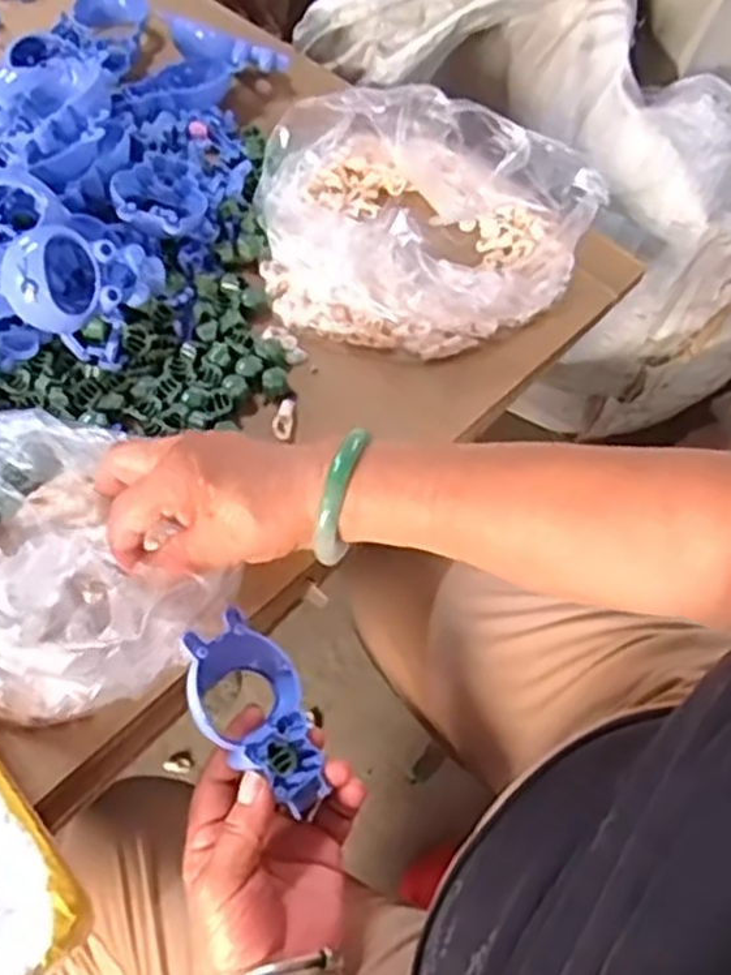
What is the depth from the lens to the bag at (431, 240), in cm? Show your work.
Edge pixels: (255, 198), (607, 198)
True size across the line of sight: about 22.8 cm
Apparent size = 607 - 255 = 352 px
Focal length: about 880 px
Depth = focal length * true size / apparent size = 880 * 22.8 / 352 = 57.0 cm
